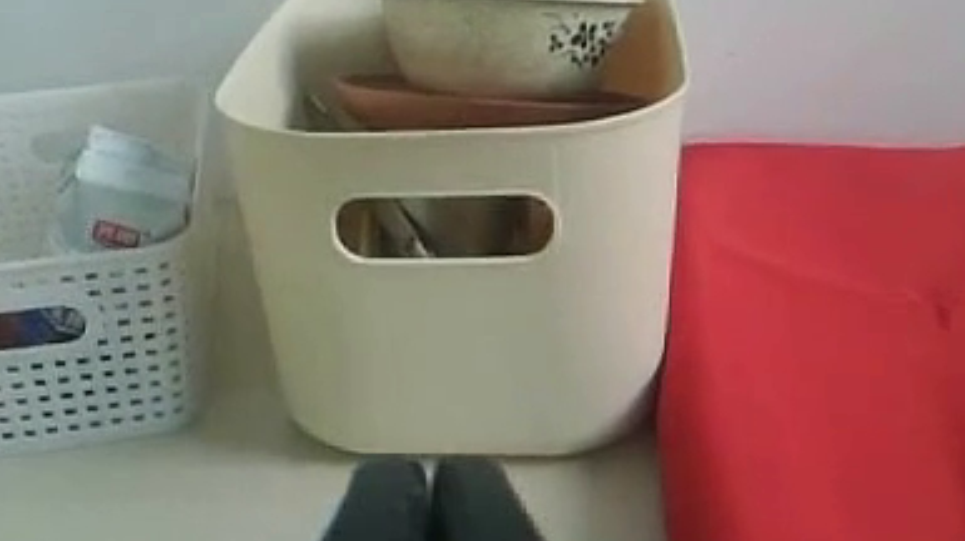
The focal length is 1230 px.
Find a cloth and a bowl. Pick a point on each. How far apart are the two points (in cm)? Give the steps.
Cloth: pixel (946, 379), depth ~ 48.8 cm
Bowl: pixel (462, 38), depth ~ 53.4 cm
Gap in the image plane ~ 23.5 cm
Depth gap = 53.4 - 48.8 = 4.6 cm
Straight-line distance = sqrt(gap in the image plane**2 + depth gap**2) = sqrt(23.5**2 + 4.6**2) = 23.9 cm
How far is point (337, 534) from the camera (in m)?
0.098
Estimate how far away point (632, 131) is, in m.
0.418
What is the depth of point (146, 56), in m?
0.710
